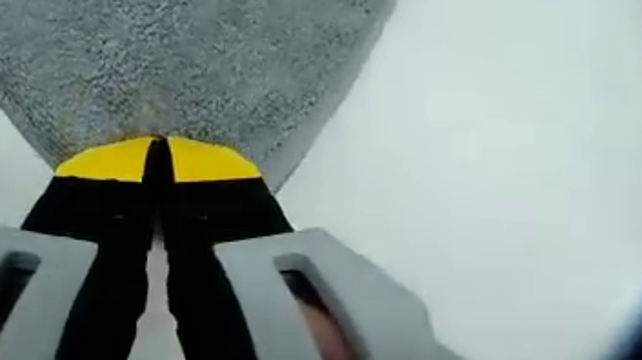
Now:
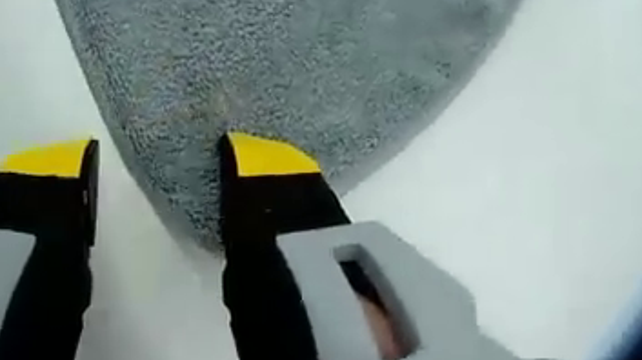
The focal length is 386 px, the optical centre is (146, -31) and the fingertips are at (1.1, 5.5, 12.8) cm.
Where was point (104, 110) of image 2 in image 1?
[39, 149]
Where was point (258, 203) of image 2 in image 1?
[193, 210]
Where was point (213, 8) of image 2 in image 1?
[110, 20]
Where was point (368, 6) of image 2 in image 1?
out of view
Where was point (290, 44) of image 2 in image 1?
[195, 32]
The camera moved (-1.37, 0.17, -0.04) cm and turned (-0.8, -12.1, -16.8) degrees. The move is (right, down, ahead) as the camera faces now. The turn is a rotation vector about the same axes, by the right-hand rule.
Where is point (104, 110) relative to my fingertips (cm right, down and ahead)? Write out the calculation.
In image 1: (39, 149)
Lens distortion: too large to triangulate
Depth ~ 13.5 cm
Right of the camera ~ -1.5 cm
Down from the camera ~ 5.2 cm
Offset = (right, down, depth) - fingertips = (-1.5, 5.2, 13.5) - (1.1, 5.5, 12.8) = (-2.6, -0.3, 0.7) cm
If I closed now, would that point be between the fingertips? maybe
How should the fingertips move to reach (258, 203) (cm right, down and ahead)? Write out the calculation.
In image 1: (193, 210)
Lens distortion: too large to triangulate
Depth ~ 7.1 cm
Right of the camera ~ 2.5 cm
Down from the camera ~ 5.2 cm
Offset = (right, down, depth) - fingertips = (2.5, 5.2, 7.1) - (1.1, 5.5, 12.8) = (1.4, -0.3, -5.7) cm
If I closed now, would that point be between the fingertips? no
